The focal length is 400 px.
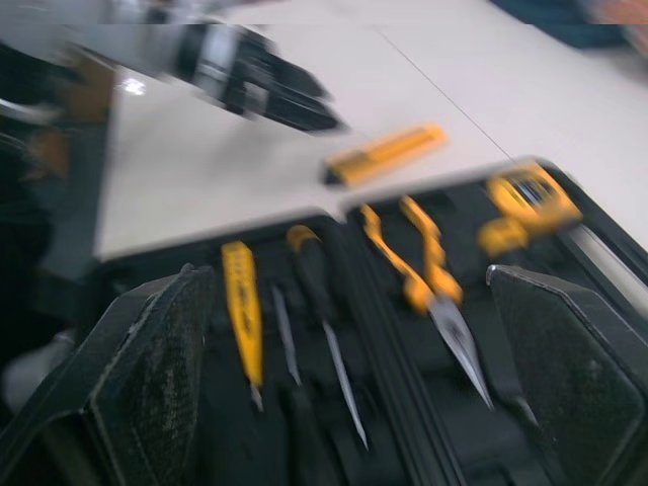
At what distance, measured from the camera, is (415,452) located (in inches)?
7.77

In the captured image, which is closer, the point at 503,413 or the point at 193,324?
the point at 193,324

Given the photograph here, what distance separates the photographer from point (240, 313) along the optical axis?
26.5cm

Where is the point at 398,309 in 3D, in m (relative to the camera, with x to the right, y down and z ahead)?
(0.048, 0.042, 0.259)

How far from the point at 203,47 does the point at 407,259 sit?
0.214 meters

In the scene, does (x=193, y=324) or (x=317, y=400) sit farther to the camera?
(x=317, y=400)

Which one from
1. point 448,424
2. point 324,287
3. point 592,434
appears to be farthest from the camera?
point 324,287

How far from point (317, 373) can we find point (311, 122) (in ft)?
0.650

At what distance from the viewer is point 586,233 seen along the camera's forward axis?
0.289 m

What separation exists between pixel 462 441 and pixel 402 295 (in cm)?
9.4

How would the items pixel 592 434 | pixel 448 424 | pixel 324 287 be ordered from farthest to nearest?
pixel 324 287, pixel 448 424, pixel 592 434

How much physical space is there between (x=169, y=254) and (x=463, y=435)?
23.1cm

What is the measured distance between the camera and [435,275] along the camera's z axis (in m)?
0.262

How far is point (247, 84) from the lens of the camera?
0.974 feet

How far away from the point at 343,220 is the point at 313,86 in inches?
4.81

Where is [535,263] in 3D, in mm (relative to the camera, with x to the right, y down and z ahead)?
(145, 13, 273)

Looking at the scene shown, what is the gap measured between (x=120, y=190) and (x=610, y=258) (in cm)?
42.6

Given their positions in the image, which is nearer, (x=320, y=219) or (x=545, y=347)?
(x=545, y=347)

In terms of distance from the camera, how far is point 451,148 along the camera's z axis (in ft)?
1.321

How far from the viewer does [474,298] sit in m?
0.258

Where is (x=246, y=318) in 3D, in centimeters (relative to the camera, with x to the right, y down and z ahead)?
(-5.1, 4.9, 26.2)

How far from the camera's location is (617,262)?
27.0cm

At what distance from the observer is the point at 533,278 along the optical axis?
0.269 feet
